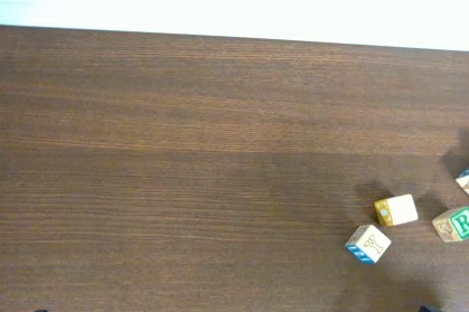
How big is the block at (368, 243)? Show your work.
Actual size: about 3.8 cm
Edges: (354, 231), (381, 255)
Apparent size = sqrt((381 - 354)^2 + (255 - 231)^2) = 36 px
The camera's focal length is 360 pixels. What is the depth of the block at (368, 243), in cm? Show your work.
Distance = focal length * actual size / apparent size = 360 * 3.8 / 36 = 38.0 cm
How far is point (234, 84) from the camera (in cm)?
44.3
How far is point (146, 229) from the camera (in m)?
0.40
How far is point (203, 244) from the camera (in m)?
0.41
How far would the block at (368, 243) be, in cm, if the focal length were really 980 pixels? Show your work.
Distance = focal length * actual size / apparent size = 980 * 3.8 / 36 = 103.4 cm
